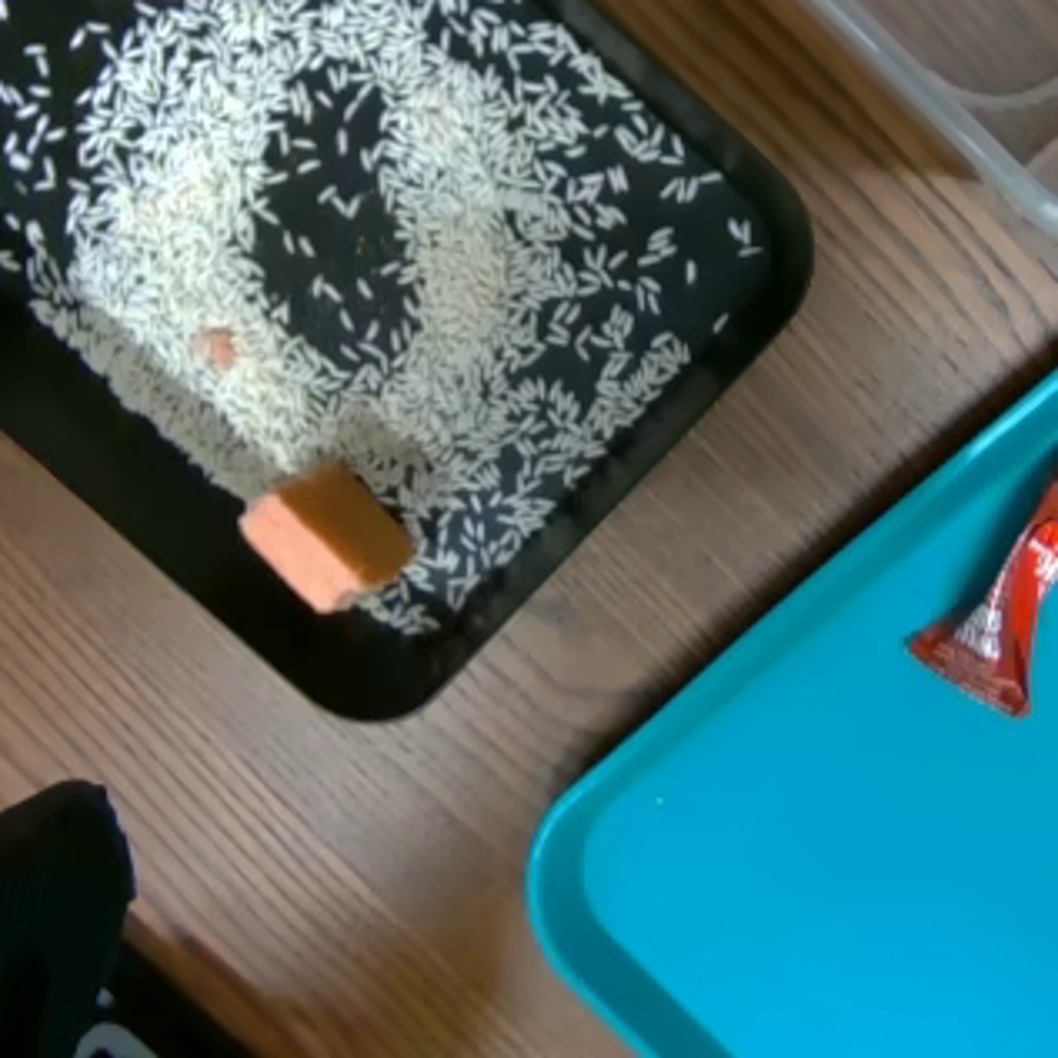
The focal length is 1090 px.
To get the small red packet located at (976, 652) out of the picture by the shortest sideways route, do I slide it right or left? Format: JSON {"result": "right"}
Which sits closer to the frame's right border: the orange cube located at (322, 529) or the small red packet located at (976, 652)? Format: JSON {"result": "the small red packet"}
